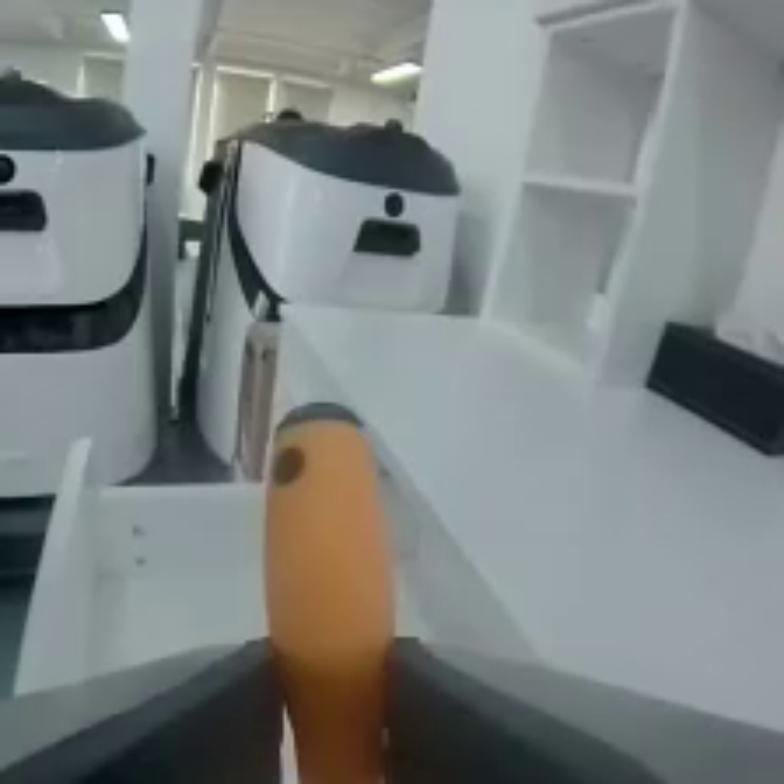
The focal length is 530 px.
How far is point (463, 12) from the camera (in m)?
1.403
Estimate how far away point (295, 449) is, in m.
0.114
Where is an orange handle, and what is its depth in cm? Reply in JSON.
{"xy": [330, 638], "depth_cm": 10.2}
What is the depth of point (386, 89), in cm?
425.8
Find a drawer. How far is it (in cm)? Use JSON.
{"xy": [117, 537], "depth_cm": 38.7}
